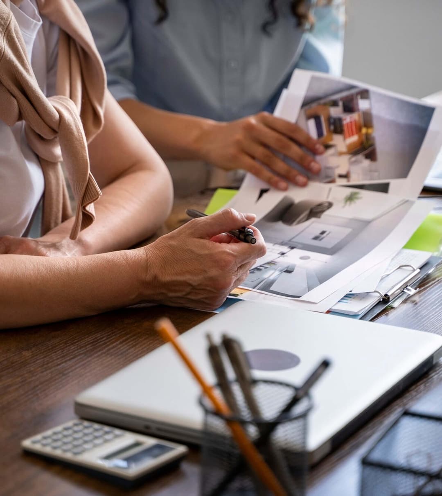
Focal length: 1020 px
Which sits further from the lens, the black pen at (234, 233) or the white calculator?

The black pen.

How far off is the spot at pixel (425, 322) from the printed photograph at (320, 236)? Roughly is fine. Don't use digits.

Twenty-two centimetres.

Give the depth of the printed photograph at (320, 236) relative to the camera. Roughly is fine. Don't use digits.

One hundred nine centimetres.

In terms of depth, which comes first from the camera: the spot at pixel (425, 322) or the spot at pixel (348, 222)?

The spot at pixel (425, 322).

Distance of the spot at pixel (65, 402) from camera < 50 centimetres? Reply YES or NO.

NO.

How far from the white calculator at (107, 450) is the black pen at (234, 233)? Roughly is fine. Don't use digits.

Thirty-one centimetres.

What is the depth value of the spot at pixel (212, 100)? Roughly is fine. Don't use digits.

One hundred fifty-seven centimetres.

